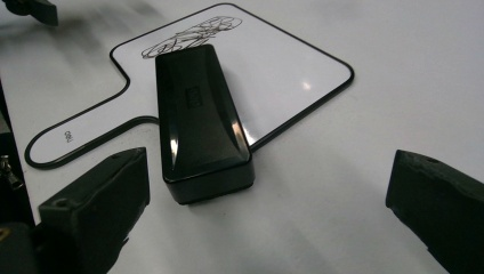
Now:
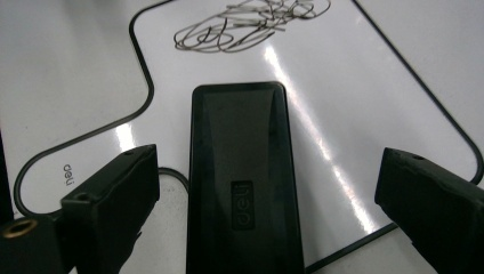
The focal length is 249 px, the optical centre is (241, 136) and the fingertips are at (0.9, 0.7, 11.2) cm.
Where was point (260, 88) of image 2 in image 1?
[197, 48]
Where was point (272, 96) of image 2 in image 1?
[205, 50]
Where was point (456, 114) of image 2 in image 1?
[332, 54]
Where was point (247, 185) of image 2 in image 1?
[196, 88]
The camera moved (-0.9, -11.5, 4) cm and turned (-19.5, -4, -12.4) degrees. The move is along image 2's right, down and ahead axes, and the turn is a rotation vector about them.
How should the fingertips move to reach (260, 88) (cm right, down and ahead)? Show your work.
In image 1: (197, 48)
Lens distortion: small
Without the rotation = (197, 48) rotated by (19.5, 4, 12.4) degrees = (242, -71)
Shift in y = -71 − 88 = -159 px
Pixels from centre = -71 − 136 = -207 px
Depth = (focal length × move down − pixels from centre × move ahead) / shift = (249 × (-11.5) − (-207) × 4) / (-159) = (-2863.5 − (-828)) / (-159) = -2035.5 / (-159) = 12.8 cm
Right of the camera = (x − centre x) × depth / focal length = (260 − 241) × 12.8 / 249 = 1.0 cm
Down from the camera = (y − centre y) × depth / focal length = (88 − 136) × 12.8 / 249 = -2.5 cm
Offset = (right, down, depth) − fingertips = (1.0, -2.5, 12.8) − (0.9, 0.7, 11.2) = (0.1, -3.2, 1.6) cm
Would the fingertips close on that exact spot? no
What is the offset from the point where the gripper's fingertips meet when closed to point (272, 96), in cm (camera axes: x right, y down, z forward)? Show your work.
In image 1: (205, 50)
Lens distortion: small
Without the rotation = (205, 50) rotated by (19.5, 4, 12.4) degrees = (251, -66)
Shift in y = -66 − 96 = -162 px
Pixels from centre = -66 − 136 = -202 px
Depth = (focal length × move down − pixels from centre × move ahead) / shift = (249 × (-11.5) − (-202) × 4) / (-162) = (-2863.5 − (-808)) / (-162) = -2055.5 / (-162) = 12.7 cm
Right of the camera = (x − centre x) × depth / focal length = (272 − 241) × 12.7 / 249 = 1.6 cm
Down from the camera = (y − centre y) × depth / focal length = (96 − 136) × 12.7 / 249 = -2.0 cm
Offset = (right, down, depth) − fingertips = (1.6, -2.0, 12.7) − (0.9, 0.7, 11.2) = (0.7, -2.7, 1.5) cm
Would the fingertips close on that exact spot? no
